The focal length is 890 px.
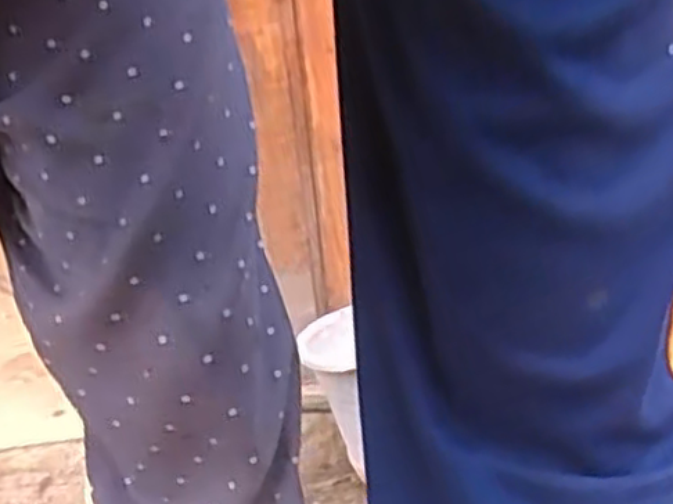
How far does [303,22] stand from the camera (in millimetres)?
1195

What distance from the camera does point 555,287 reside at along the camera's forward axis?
215 mm

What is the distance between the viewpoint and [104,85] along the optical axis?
1.501 feet

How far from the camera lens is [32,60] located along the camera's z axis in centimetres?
47.2

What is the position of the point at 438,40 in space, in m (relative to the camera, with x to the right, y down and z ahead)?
(0.024, -0.048, 0.212)

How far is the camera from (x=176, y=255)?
1.501 feet

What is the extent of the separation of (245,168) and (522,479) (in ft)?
0.952

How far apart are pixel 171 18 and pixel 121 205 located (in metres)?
0.096

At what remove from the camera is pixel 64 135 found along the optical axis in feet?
1.506

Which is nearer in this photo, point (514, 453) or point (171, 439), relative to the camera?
point (514, 453)

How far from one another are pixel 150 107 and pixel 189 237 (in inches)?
2.55

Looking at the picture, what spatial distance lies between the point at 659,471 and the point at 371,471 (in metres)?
0.089

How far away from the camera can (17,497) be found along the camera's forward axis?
1.212 meters

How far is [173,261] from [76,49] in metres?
0.109

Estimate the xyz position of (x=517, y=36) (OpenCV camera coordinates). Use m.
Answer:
(0.039, -0.045, 0.193)

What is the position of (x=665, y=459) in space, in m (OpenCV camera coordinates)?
(0.090, 0.056, 0.230)

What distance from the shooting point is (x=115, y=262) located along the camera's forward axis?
454mm

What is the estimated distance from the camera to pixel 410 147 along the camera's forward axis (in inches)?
9.28

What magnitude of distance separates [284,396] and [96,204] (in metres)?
0.144
